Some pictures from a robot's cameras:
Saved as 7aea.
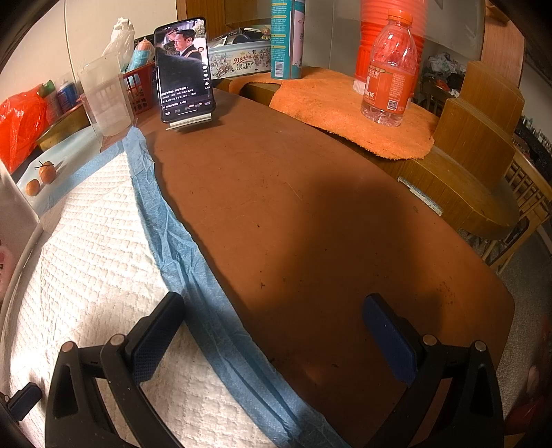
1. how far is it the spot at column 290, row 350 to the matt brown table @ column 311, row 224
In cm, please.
9.5 cm.
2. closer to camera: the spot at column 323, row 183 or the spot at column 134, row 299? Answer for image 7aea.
The spot at column 134, row 299.
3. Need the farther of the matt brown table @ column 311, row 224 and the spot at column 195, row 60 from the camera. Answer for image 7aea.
The spot at column 195, row 60.
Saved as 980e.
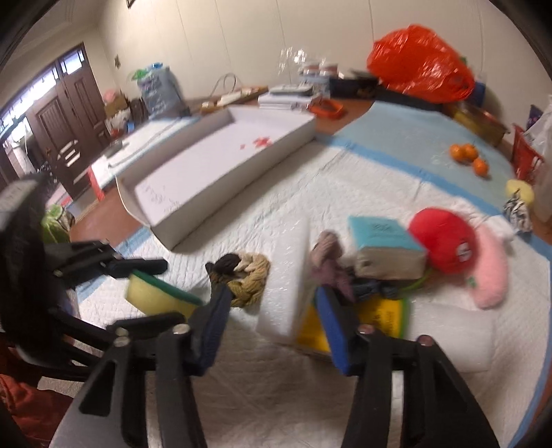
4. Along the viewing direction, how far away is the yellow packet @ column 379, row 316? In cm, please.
11.9 cm.
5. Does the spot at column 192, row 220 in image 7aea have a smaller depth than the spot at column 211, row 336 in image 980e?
No.
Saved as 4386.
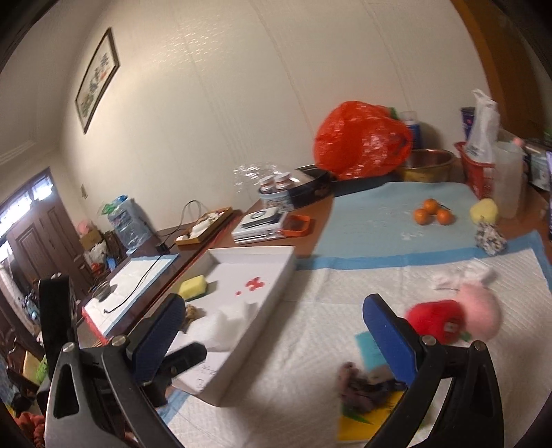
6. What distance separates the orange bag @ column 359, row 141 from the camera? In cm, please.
49.9 cm.
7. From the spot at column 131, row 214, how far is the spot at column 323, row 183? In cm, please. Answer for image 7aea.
18.1 cm.
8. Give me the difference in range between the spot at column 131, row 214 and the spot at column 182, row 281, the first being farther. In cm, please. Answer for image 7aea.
3.0 cm.
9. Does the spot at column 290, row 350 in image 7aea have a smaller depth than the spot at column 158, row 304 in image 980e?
Yes.
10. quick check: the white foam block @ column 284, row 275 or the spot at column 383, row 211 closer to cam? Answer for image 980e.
The white foam block @ column 284, row 275.
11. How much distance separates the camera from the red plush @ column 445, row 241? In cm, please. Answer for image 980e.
11.5 cm.
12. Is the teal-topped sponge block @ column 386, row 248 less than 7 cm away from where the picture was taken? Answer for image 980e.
No.
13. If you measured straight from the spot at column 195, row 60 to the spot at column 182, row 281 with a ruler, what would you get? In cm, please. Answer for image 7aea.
30.1 cm.
